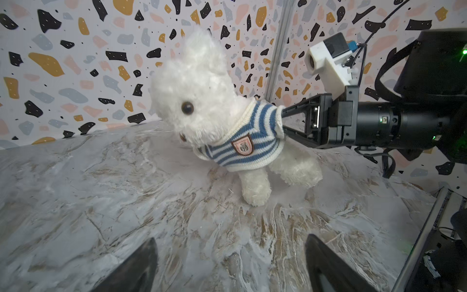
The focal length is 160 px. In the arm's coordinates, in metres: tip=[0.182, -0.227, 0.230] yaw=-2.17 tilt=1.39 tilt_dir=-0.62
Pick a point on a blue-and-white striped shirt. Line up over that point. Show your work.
Blue-and-white striped shirt: pixel (248, 137)
Going straight down, the gripper lands: below the image
Error right in the image ≈ 0.035 m
Error up in the image ≈ 0.170 m
Image right, in the arm's axes = (cos(yaw), sin(yaw)) = (cos(-2.17), sin(-2.17)) = (-0.564, -0.826)
Image up, in the arm's axes = (-sin(yaw), cos(yaw)) = (0.826, -0.564)
Move = error right × image right + error up × image up = 0.035 × (-0.564, -0.826) + 0.170 × (0.826, -0.564) = (0.121, -0.125) m
Goal = tip + move = (0.182, -0.227) + (0.121, -0.125) = (0.303, -0.352) m
Distance to move = √(0.121² + (-0.125)²) = 0.174 m
Lined up to begin with (within 0.02 m)? 0.174 ≥ 0.02, so no
